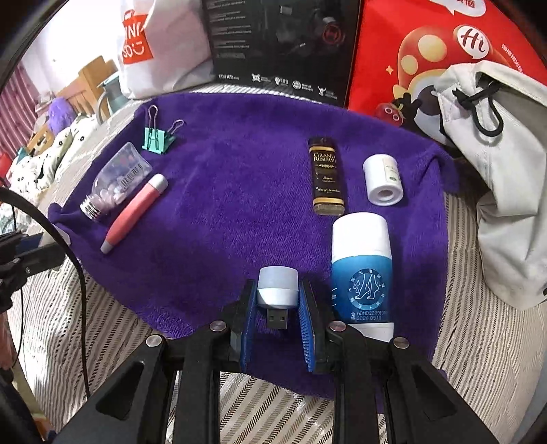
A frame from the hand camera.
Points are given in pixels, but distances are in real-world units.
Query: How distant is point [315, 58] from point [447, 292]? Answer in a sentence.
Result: The straight-line distance between point [447, 292] and point [315, 58] is 27.3 cm.
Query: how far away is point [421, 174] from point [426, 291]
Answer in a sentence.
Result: Measured point to point, point [426, 291] and point [421, 174] are 10.1 cm apart.
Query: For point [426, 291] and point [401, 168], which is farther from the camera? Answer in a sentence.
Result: Seen from the camera, of point [426, 291] and point [401, 168] the further one is point [401, 168].
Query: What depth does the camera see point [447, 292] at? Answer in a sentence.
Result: The range from the camera to point [447, 292] is 12.3 cm.
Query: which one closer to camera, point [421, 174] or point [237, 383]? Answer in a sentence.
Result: The nearer to the camera, of point [421, 174] and point [237, 383], is point [237, 383].
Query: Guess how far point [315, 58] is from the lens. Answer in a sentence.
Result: The scene depth at point [315, 58] is 17.9 cm.
